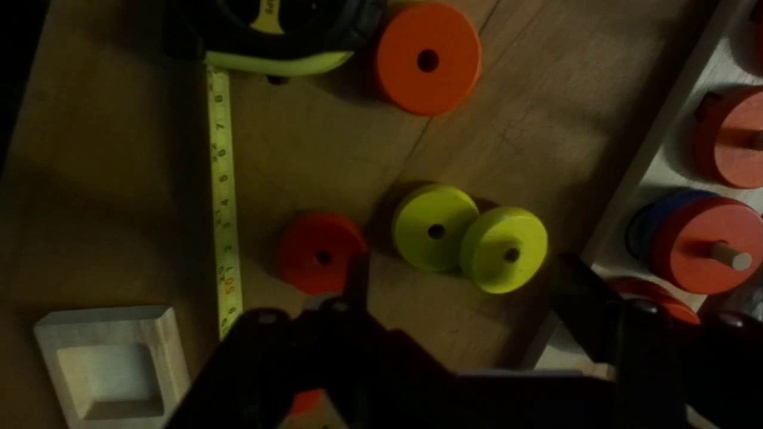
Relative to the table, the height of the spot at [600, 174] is 0.0cm.
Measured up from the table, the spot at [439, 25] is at 1.9cm.
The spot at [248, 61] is 2.9cm above the table.
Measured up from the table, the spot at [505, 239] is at 2.0cm.
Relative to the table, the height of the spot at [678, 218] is 2.9cm.
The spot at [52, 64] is 0.0cm above the table.
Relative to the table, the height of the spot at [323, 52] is 3.1cm.
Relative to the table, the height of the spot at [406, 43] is 2.0cm.
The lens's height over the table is 17.8cm.
